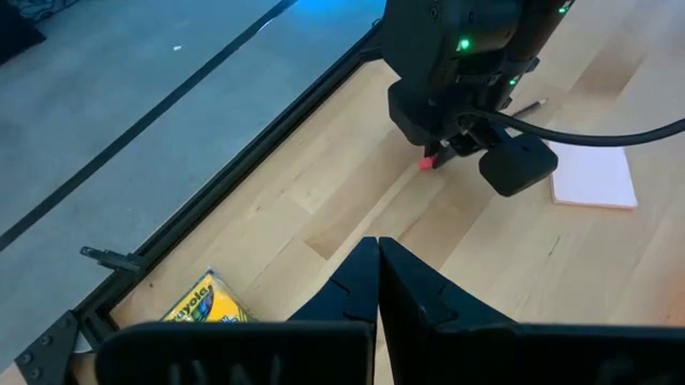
Along the tool axis, the yellow crayon box at (203, 303) sits beyond the tool tip by 17.5 cm.
The gripper is lined up with the pencil at (530, 107) once it moves 21.1 cm to the right and 1.4 cm up.
Relative to the gripper, the yellow crayon box at (203, 303) is on the left.
The pencil at (530, 107) lies ahead of the gripper tips, along the gripper axis, by 33.1 cm.
